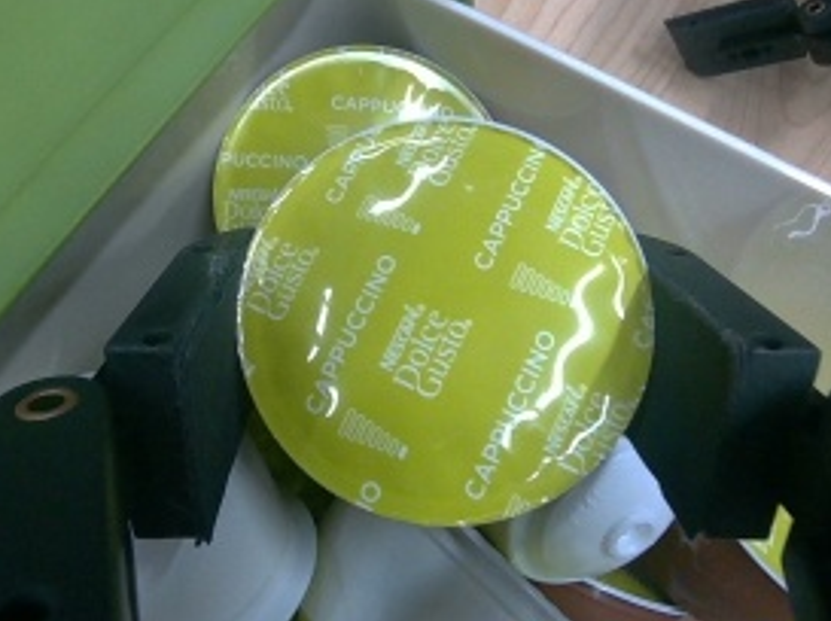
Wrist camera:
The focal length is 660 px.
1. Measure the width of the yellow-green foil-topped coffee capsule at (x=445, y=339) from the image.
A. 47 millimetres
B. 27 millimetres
A.
